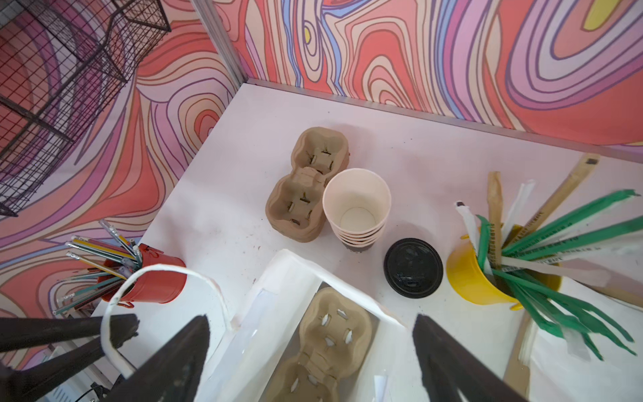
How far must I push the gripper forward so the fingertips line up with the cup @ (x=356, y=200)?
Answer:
Along where the gripper points, the separation between its tips and the cup @ (x=356, y=200) is 0.288 meters.
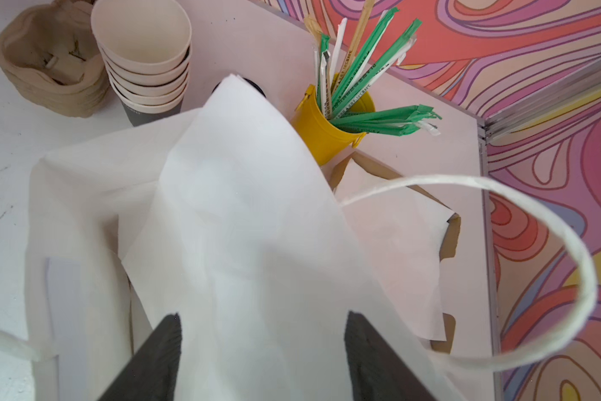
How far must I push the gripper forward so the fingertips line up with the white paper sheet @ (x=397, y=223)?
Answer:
Along where the gripper points, the separation between its tips and the white paper sheet @ (x=397, y=223) is 0.300 meters.
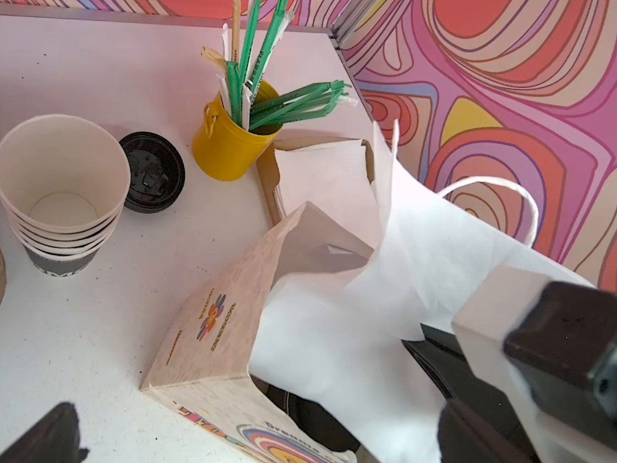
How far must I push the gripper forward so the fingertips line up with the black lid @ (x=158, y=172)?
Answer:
Along where the gripper points, the separation between its tips and the black lid @ (x=158, y=172) is 0.385 meters.
